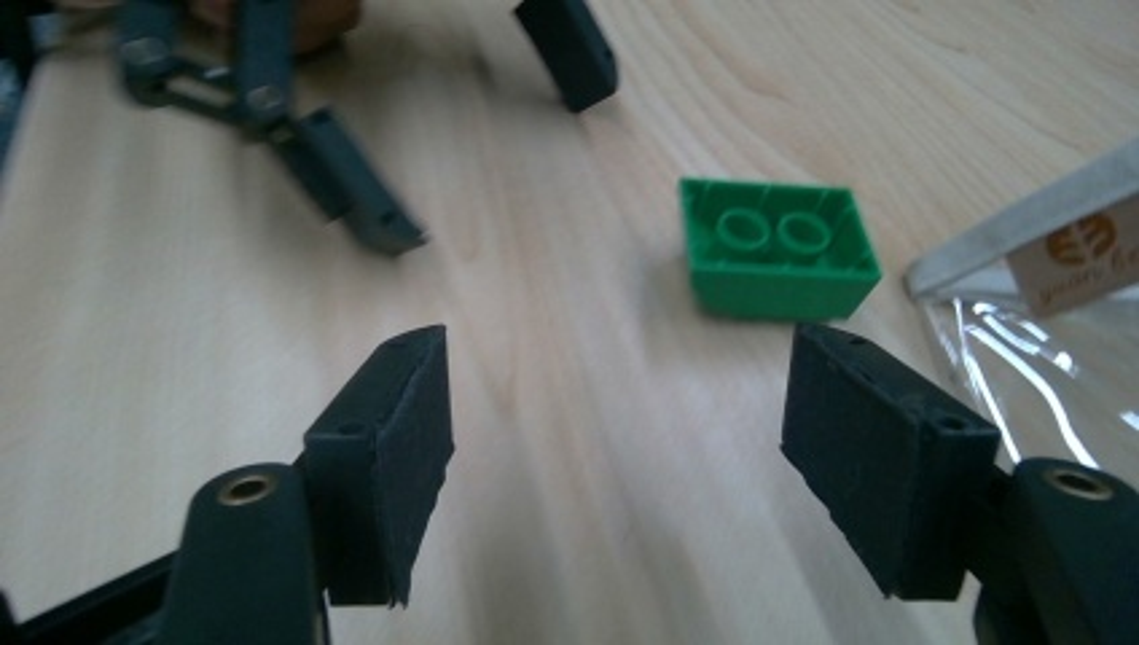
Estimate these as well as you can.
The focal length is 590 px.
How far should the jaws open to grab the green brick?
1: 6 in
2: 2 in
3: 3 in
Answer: 2
